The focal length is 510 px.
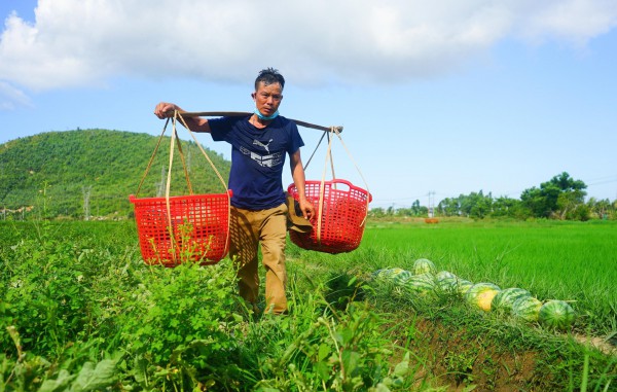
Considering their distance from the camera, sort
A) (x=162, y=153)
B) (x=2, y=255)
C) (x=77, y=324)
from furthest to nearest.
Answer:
(x=162, y=153)
(x=2, y=255)
(x=77, y=324)

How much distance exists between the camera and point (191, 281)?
2150 mm

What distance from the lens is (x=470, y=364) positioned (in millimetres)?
3203

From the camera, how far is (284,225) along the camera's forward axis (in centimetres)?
403

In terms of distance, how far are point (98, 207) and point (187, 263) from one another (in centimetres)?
5124

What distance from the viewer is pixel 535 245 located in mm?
9039

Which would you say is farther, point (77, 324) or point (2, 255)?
point (2, 255)

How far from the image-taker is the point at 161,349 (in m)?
2.12

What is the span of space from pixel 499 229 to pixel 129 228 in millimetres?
11355

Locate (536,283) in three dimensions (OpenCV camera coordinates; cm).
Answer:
(200, 77, 452)

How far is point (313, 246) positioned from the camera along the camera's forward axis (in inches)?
166

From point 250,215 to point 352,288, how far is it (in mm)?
1327

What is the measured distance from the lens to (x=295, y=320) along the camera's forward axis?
250 centimetres

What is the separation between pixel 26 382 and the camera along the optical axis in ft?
5.49

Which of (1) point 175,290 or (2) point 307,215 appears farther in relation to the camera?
(2) point 307,215

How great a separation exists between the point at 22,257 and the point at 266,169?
6.87ft

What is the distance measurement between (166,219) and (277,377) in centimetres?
146

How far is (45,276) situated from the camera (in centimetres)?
274

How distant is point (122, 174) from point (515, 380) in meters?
65.7

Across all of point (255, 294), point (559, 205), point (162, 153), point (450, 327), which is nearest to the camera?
point (450, 327)

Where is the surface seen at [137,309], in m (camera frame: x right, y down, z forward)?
(-0.75, 0.49, 2.25)

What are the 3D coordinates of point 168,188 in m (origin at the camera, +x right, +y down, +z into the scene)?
(-0.82, -0.04, 3.00)

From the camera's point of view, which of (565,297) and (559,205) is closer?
(565,297)
